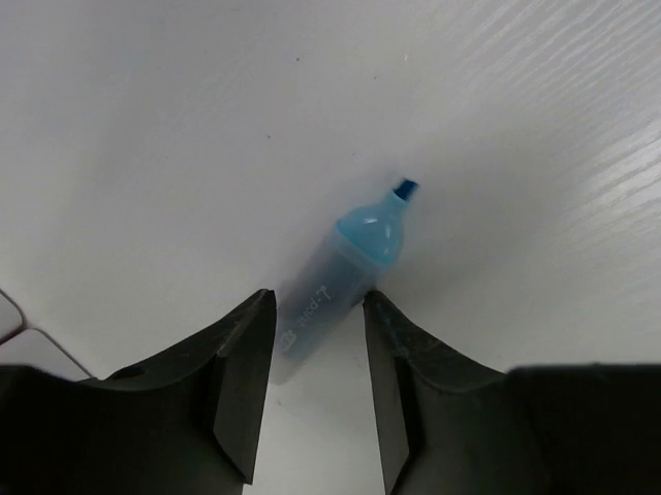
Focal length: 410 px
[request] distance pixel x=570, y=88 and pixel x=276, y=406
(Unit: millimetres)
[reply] approx. 173 millimeters
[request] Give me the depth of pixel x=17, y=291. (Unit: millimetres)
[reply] approx. 216 millimeters
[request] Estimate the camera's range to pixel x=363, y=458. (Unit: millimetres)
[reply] approx. 192 millimeters
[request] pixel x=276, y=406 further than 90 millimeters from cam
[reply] yes
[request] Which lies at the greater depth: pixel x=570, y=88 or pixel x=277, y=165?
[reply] pixel x=277, y=165
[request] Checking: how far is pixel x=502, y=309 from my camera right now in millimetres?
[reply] approx. 137 millimeters
